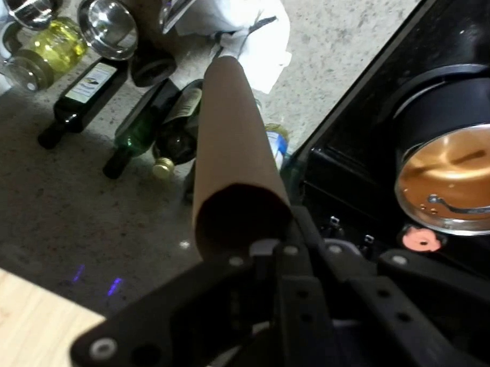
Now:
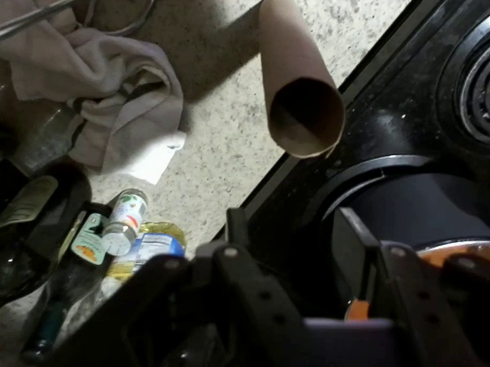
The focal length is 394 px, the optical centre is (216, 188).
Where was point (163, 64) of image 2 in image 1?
[276, 3]
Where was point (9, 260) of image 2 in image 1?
[177, 140]
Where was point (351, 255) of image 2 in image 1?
on the gripper
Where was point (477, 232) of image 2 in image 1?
out of view
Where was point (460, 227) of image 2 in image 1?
[487, 115]
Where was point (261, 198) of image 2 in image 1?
[346, 102]
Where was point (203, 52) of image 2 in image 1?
out of view
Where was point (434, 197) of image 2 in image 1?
[478, 95]
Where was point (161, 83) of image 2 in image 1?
[274, 18]
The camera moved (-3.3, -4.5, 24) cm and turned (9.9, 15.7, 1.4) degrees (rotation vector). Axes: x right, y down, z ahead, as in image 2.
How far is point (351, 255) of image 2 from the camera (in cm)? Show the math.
Match in image 1: it moves with the camera, so can't triangulate
Depth by eye ≈ 14.5 cm
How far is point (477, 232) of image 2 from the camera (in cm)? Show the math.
Match in image 1: out of view, so can't triangulate
Depth by eye ≈ 38.1 cm
